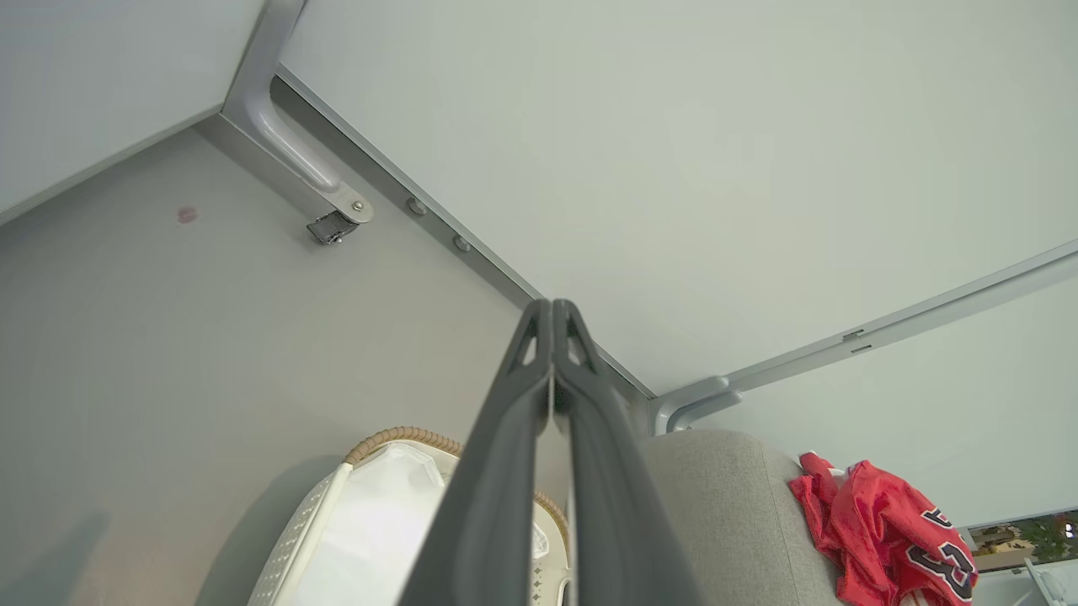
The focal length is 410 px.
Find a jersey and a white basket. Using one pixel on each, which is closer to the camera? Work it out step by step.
Jersey: pixel (885, 535), depth ≈ 45.8 cm
White basket: pixel (293, 550), depth ≈ 27.1 cm
Depths: 27.1 < 45.8
Closer: white basket
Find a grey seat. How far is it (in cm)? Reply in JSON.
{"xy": [720, 474], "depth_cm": 53.8}
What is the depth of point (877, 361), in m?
0.761
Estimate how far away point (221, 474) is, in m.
0.375
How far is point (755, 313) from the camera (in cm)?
72.7
